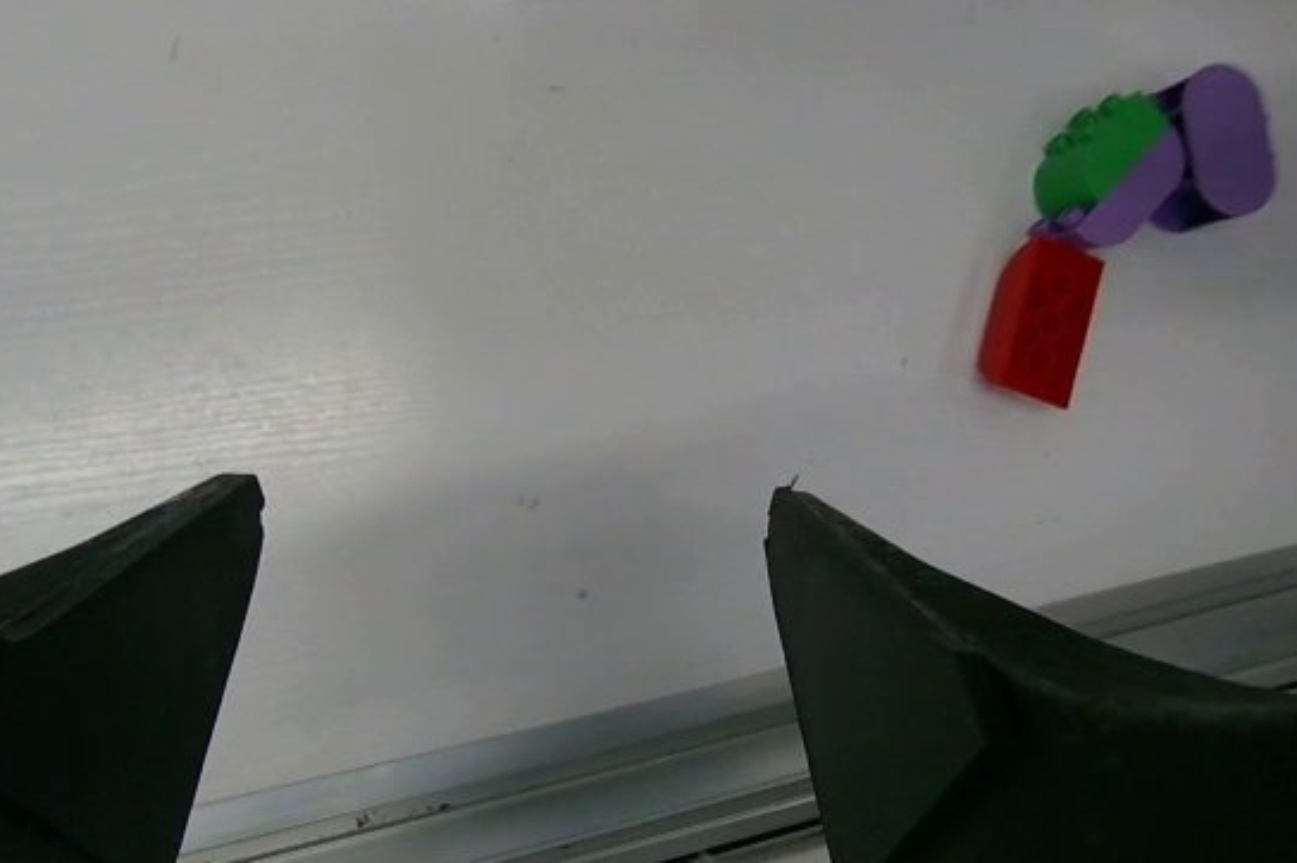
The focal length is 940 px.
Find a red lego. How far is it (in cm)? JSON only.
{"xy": [1047, 289], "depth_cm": 37.0}
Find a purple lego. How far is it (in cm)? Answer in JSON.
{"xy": [1217, 106], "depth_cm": 37.6}
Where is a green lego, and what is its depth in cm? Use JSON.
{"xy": [1105, 139], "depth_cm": 36.8}
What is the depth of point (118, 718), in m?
0.103
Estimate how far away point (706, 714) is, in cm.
36.3
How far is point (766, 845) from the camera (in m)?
0.364
